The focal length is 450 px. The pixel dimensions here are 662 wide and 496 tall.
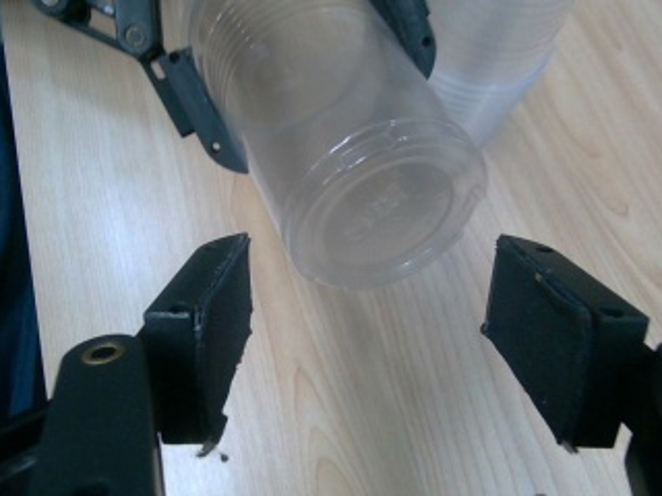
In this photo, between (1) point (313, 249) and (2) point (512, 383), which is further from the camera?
(2) point (512, 383)

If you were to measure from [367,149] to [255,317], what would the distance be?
17.4cm

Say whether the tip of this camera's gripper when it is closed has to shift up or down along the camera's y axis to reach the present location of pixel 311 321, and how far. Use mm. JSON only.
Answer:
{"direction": "down", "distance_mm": 34}

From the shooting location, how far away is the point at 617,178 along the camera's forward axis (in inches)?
11.47

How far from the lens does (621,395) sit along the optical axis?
0.07 metres

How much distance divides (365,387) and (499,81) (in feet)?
0.53

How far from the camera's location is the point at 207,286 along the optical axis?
77 millimetres

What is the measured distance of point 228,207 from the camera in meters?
0.27

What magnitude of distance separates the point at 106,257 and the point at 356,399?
0.16m

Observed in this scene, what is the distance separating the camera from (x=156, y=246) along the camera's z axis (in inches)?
10.03

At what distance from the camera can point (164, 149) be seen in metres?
0.27

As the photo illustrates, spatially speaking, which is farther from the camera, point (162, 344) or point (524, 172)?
point (524, 172)

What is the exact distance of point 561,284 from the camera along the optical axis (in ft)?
0.25

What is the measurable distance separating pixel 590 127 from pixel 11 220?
15.18 inches

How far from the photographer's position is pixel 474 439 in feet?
0.78

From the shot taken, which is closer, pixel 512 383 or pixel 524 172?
pixel 512 383

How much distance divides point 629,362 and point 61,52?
342 mm

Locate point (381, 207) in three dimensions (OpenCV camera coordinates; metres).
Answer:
(0.011, -0.009, 0.102)

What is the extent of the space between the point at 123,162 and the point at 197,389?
235 mm

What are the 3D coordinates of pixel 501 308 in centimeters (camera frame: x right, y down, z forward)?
(3.7, 1.3, 9.7)

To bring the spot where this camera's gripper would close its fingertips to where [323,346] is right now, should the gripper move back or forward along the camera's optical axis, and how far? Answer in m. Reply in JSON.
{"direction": "forward", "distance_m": 0.132}

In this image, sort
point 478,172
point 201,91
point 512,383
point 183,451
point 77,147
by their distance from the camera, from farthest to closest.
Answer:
point 77,147 → point 512,383 → point 183,451 → point 201,91 → point 478,172

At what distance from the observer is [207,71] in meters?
0.13

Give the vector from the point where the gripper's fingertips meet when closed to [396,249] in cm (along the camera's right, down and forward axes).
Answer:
(0.9, -0.6, 0.0)

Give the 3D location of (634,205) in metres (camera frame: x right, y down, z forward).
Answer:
(0.193, -0.027, 0.286)

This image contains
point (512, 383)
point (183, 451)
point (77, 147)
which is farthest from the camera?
point (77, 147)

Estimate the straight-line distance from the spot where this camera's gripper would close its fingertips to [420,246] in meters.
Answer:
0.02
